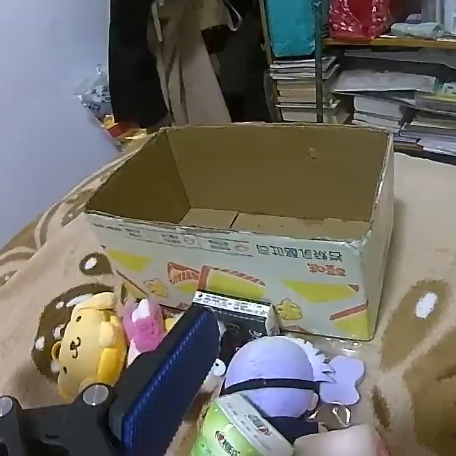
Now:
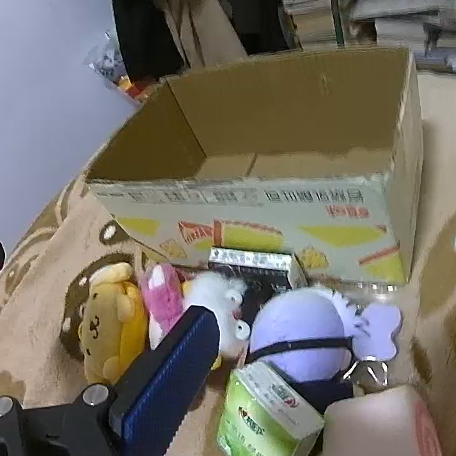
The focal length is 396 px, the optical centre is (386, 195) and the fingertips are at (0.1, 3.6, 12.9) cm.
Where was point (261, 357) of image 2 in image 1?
[237, 391]
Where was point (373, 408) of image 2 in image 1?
[340, 440]
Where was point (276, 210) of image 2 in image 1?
[263, 262]
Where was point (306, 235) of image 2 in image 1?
[285, 288]
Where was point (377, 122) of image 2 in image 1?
[357, 195]
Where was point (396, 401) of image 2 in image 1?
[361, 436]
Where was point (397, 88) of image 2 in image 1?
[377, 167]
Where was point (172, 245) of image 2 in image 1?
[156, 284]
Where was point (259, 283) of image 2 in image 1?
[237, 326]
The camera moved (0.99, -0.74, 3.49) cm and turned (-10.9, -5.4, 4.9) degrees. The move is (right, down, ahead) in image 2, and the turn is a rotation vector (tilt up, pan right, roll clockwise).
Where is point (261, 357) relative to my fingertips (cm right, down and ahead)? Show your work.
Same point in image 1: (237, 391)
Lens distortion: too large to triangulate
Estimated depth ≈ 21.7 cm
Right of the camera ≈ -7.6 cm
Down from the camera ≈ 9.8 cm
From the fingertips = (right, down, depth) − fingertips = (-7.6, 9.8, 21.7) − (0.1, 3.6, 12.9) = (-7.7, 6.2, 8.8) cm
Between the fingers? no
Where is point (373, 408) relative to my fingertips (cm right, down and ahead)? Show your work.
Same point in image 1: (340, 440)
Lens distortion: too large to triangulate
Estimated depth ≈ 18.4 cm
Right of the camera ≈ -0.6 cm
Down from the camera ≈ 11.1 cm
From the fingertips = (right, down, depth) − fingertips = (-0.6, 11.1, 18.4) − (0.1, 3.6, 12.9) = (-0.7, 7.5, 5.5) cm
Between the fingers? no
